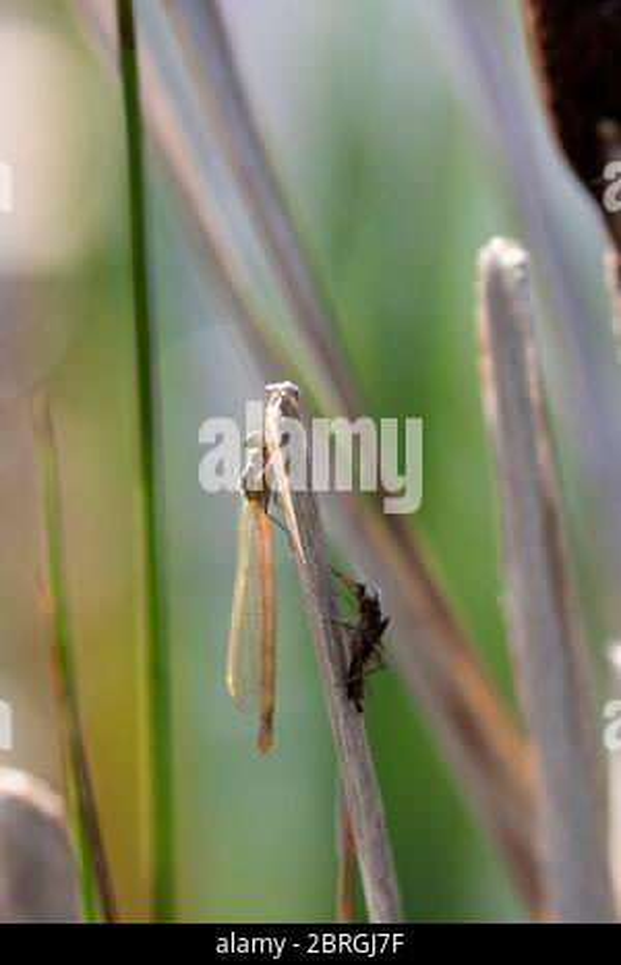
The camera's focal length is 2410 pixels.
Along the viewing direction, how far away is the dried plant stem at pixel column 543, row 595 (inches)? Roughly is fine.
12 in

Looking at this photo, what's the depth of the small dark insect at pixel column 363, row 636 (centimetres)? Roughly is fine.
28 cm

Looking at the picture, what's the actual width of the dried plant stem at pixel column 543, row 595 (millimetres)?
8 mm

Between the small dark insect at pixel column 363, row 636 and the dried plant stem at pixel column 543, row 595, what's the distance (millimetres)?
42 mm

